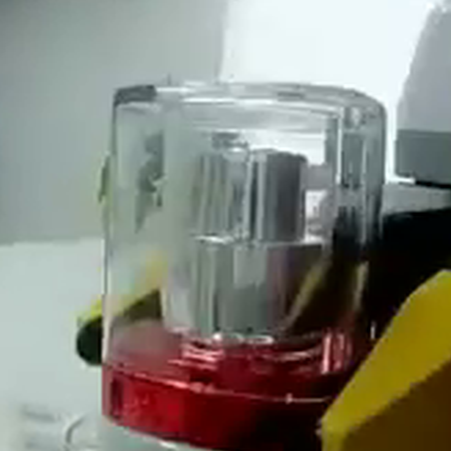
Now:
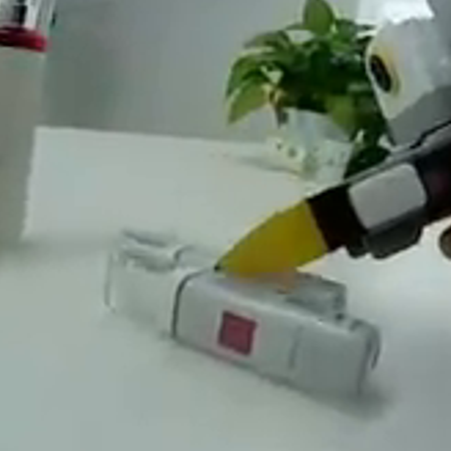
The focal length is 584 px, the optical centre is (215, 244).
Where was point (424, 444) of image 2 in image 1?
out of view
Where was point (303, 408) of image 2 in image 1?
out of view
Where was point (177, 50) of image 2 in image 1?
[48, 146]
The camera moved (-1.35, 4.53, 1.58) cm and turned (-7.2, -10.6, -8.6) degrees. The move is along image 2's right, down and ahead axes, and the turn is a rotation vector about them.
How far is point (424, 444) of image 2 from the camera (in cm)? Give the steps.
Same point in image 1: out of view, so can't triangulate
Estimated depth: about 19.2 cm
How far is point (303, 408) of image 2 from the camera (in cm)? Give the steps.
Same point in image 1: out of view, so can't triangulate
Estimated depth: about 20.7 cm
